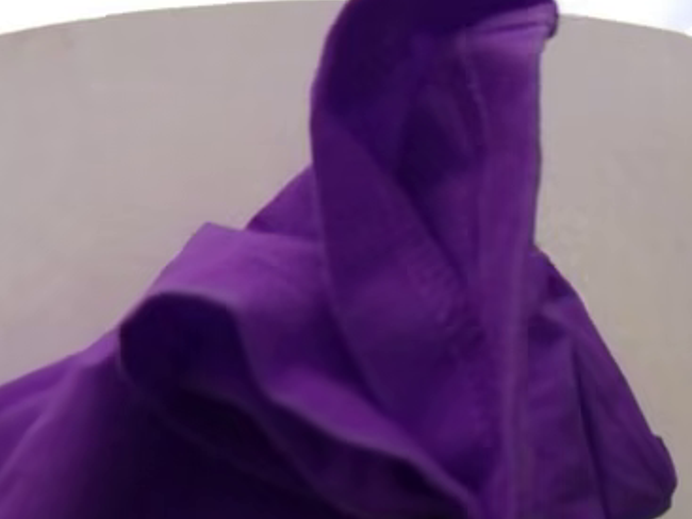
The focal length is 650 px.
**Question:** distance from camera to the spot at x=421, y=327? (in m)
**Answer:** 0.110 meters.

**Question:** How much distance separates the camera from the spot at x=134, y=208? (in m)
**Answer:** 0.285 meters.

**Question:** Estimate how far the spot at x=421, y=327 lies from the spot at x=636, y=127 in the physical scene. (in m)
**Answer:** 0.431 meters.

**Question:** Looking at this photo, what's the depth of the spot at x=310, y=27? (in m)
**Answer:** 0.372 meters.

